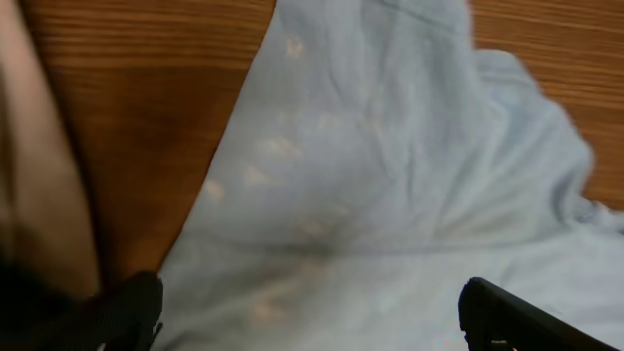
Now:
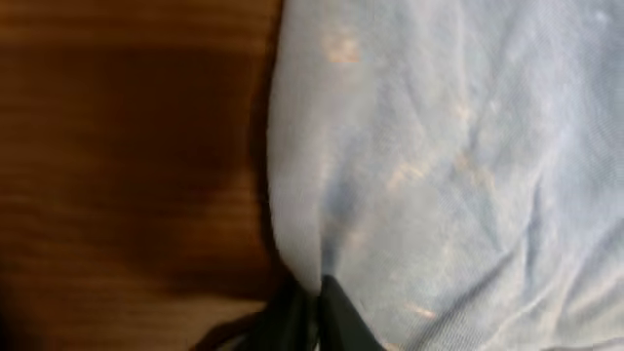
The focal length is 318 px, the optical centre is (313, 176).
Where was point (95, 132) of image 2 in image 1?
[153, 112]
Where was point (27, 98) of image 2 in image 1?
[120, 94]
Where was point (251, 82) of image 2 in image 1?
[239, 84]
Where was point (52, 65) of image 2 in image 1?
[134, 77]
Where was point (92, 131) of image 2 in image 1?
[152, 111]
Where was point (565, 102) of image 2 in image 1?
[425, 94]
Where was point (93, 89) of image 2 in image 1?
[154, 89]
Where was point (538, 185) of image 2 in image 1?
[415, 144]
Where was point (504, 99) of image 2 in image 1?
[386, 93]
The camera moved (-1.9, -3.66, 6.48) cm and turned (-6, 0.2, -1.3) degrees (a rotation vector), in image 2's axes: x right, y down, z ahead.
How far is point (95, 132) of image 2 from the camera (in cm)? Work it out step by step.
Same point in image 1: (153, 112)
Lens distortion: small
Without the rotation = (153, 112) rotated by (6, -0.2, 1.3) degrees = (149, 73)
Disparity in y = 73 − 132 = -59 px
Pixels from centre = 73 − 176 = -103 px
Depth = (focal length × move down − pixels from centre × move ahead) / disparity = (318 × (-3.66) − (-103) × 6.48) / (-59) = (-1163.88 − (-667.44)) / (-59) = -496.44 / (-59) = 8.4 cm
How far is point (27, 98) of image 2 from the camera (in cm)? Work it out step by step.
Same point in image 1: (120, 94)
Lens distortion: small
Without the rotation = (120, 94) rotated by (6, -0.2, 1.3) degrees = (114, 53)
Disparity in x = 114 − 27 = 87 px
Pixels from centre = 114 − 313 = -199 px
Depth = (focal length × move right − pixels from centre × move ahead) / disparity = (318 × (-1.9) − (-199) × 6.48) / 87 = (-604.2 − (-1289.52)) / 87 = 685.32 / 87 = 7.9 cm
